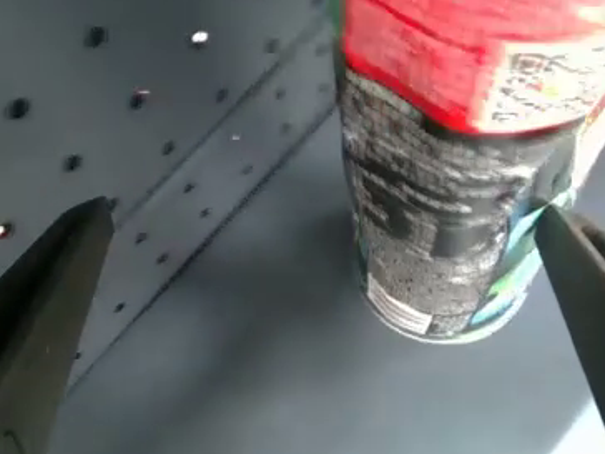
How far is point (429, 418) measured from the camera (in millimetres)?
199

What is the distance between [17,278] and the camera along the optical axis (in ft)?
0.30

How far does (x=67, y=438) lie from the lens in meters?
0.20

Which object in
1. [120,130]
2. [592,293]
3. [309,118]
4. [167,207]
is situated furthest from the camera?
[309,118]

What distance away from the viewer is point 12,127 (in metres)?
0.12

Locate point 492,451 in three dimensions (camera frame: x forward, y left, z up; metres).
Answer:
(0.193, -0.068, -0.080)

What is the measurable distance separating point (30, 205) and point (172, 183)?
0.165ft

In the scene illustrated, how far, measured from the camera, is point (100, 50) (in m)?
0.12

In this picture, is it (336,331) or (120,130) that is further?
(336,331)

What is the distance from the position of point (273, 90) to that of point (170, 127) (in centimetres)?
4.5

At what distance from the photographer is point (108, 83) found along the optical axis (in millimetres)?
132

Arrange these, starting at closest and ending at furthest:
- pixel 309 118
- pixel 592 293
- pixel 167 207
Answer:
pixel 592 293 → pixel 167 207 → pixel 309 118

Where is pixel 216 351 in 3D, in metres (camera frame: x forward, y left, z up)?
(0.211, 0.034, -0.049)

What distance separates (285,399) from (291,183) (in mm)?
89

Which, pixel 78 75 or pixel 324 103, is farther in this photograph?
pixel 324 103

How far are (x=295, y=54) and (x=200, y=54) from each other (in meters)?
0.04

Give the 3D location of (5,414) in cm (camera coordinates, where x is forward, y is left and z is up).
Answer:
(7.6, 4.4, -2.8)

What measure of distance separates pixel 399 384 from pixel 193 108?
124mm

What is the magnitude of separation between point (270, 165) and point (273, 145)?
0.01 meters

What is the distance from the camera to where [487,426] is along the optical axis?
0.20 metres

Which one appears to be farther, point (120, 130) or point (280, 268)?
point (280, 268)

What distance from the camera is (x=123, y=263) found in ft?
0.60

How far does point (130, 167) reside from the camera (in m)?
0.16
